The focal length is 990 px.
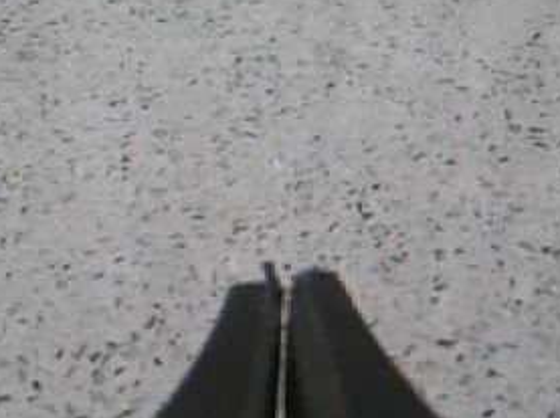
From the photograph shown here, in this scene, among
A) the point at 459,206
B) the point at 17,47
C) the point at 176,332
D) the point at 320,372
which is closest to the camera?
the point at 320,372

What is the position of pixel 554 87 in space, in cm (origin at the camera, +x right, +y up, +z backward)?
(6.1, 2.7, -21.8)

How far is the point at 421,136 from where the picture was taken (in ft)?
0.678

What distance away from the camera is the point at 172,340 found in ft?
0.558

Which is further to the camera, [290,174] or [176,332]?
[290,174]

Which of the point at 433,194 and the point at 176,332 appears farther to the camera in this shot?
the point at 433,194

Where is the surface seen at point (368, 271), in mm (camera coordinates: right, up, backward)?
(16, -11, -180)

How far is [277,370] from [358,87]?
132mm

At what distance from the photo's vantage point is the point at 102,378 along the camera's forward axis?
165mm

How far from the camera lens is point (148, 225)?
0.622 feet

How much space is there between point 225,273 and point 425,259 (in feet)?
0.119

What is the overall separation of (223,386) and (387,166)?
0.116 m

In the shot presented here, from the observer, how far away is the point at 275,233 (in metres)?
0.187

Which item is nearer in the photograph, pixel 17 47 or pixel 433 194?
pixel 433 194

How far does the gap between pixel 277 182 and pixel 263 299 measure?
91 mm

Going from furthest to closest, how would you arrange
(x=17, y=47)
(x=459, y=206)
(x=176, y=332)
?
(x=17, y=47) > (x=459, y=206) > (x=176, y=332)

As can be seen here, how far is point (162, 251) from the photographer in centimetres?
18.4

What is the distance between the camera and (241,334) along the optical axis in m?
0.100

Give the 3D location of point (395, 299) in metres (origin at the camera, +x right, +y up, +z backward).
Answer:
(0.020, -0.016, -0.175)

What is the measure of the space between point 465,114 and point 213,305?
0.240 ft

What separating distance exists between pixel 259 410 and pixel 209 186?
0.113 meters

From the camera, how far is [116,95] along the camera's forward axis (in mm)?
218

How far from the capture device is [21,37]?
0.772 ft
